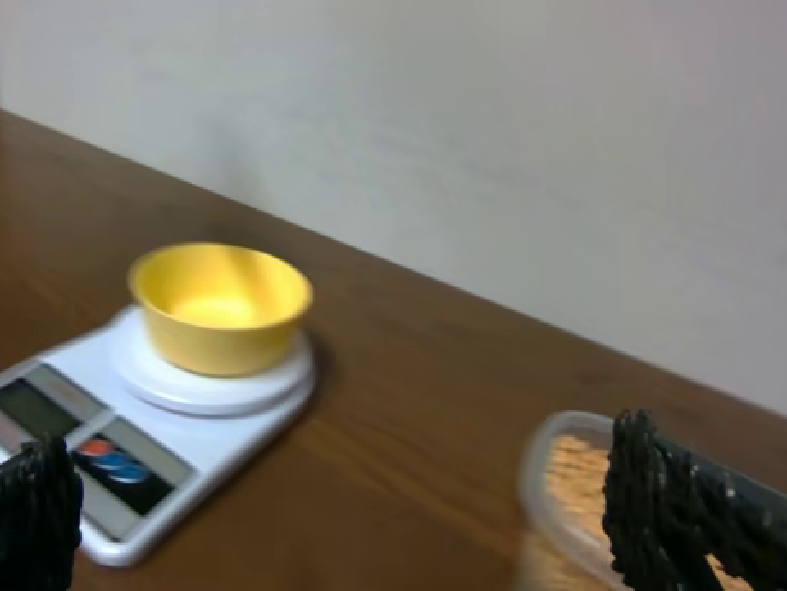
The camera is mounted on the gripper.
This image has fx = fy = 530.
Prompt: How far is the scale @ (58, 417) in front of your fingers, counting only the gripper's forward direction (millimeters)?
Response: 182 millimeters

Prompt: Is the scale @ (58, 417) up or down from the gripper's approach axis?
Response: Down

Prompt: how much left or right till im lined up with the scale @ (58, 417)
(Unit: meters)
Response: Left 0.163 meters

